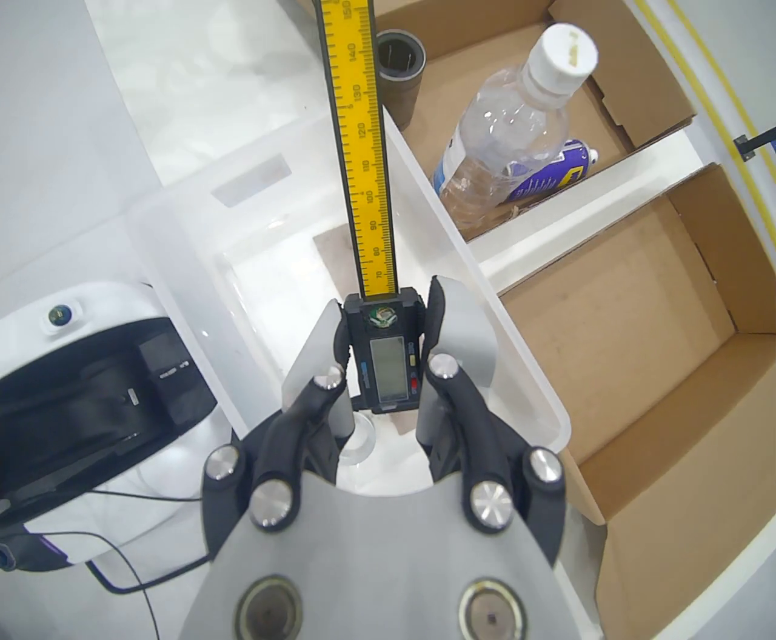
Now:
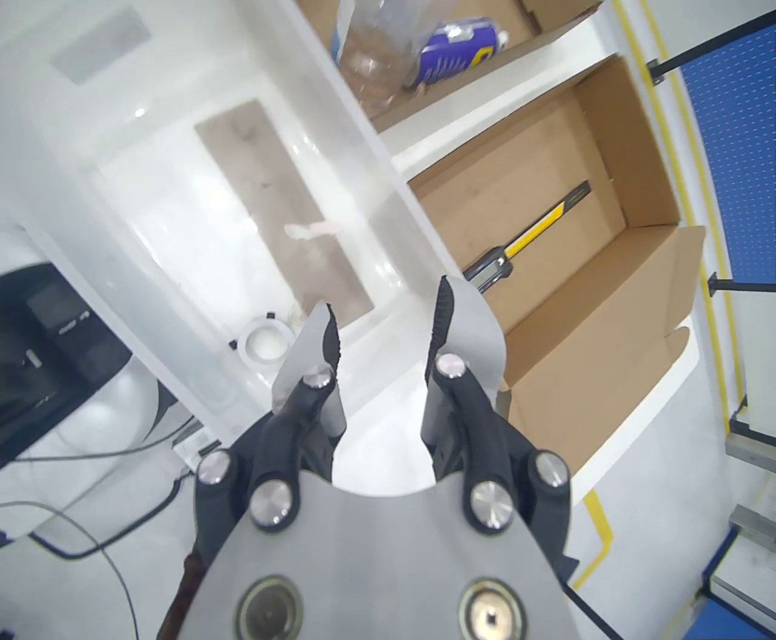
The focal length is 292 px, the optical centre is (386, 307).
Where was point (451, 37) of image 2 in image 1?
[542, 161]
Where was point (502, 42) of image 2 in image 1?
[592, 160]
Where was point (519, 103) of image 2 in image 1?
[608, 209]
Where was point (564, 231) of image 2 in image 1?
[664, 335]
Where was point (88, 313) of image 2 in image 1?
[188, 362]
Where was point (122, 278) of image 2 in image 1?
[238, 364]
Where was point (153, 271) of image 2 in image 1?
[260, 355]
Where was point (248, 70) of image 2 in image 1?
hidden
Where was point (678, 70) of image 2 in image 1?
[769, 146]
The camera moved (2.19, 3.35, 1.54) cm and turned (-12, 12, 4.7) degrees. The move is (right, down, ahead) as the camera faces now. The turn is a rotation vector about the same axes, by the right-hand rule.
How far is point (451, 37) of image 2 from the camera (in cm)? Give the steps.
In image 1: (542, 161)
Lens distortion: too large to triangulate
Estimated depth: about 24.2 cm
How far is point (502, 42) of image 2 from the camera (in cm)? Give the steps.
In image 1: (592, 160)
Lens distortion: too large to triangulate
Estimated depth: about 27.0 cm
